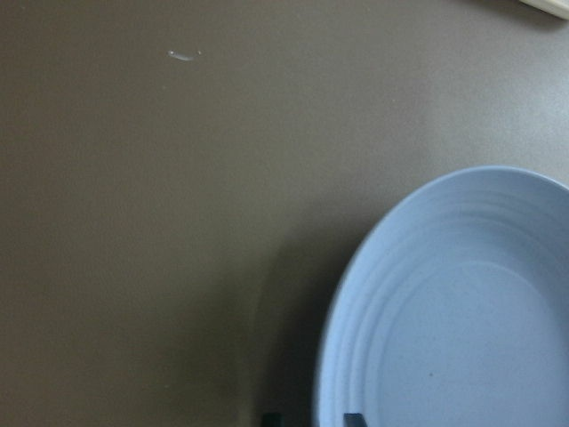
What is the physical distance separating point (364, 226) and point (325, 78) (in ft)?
0.278

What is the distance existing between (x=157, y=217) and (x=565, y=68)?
0.314 metres

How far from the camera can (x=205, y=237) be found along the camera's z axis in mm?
191

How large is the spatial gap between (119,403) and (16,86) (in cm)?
14.0

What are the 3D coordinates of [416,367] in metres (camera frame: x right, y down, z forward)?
(0.067, 0.077, 0.211)

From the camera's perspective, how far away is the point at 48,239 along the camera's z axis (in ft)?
0.550

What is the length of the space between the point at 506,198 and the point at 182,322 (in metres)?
0.177

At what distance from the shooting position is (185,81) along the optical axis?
202 millimetres

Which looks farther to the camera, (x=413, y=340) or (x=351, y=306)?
(x=413, y=340)

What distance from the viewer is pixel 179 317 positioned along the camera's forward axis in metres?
0.180

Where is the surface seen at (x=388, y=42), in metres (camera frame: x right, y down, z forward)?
(0.062, -0.105, 0.250)

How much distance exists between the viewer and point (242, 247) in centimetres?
19.6

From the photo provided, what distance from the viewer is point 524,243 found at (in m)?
0.239

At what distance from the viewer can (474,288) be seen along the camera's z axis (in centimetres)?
23.2

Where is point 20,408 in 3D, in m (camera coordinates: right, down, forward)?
(-0.099, 0.072, 0.154)

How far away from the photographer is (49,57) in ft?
0.600

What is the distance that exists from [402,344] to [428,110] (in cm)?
13.9

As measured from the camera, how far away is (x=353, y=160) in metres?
0.227

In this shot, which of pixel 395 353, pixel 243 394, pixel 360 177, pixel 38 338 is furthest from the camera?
pixel 360 177

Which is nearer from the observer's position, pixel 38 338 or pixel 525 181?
pixel 38 338

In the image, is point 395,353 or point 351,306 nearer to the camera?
point 351,306

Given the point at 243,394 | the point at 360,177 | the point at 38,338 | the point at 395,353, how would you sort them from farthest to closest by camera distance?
the point at 360,177
the point at 395,353
the point at 243,394
the point at 38,338

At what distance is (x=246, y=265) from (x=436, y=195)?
98mm
